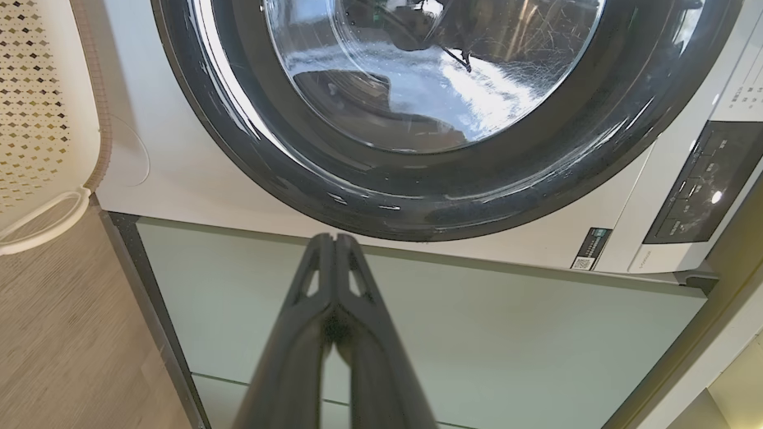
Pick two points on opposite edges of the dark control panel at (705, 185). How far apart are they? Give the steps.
Actual span ≈ 14.5 cm
Endpoints: (671, 243), (745, 121)
Span in pixels = √((745 − 671)² + (243 − 121)²) = 143 px
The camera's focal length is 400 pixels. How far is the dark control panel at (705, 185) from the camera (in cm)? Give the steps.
Depth = focal length × actual span ÷ span in pixels = 400 × 14.5 ÷ 143 = 40.6 cm
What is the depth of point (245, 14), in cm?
38.5
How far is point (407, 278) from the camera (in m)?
0.54
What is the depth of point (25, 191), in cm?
39.1
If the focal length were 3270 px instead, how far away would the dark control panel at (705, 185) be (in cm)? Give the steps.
Depth = focal length × actual span ÷ span in pixels = 3270 × 14.5 ÷ 143 = 331.6 cm
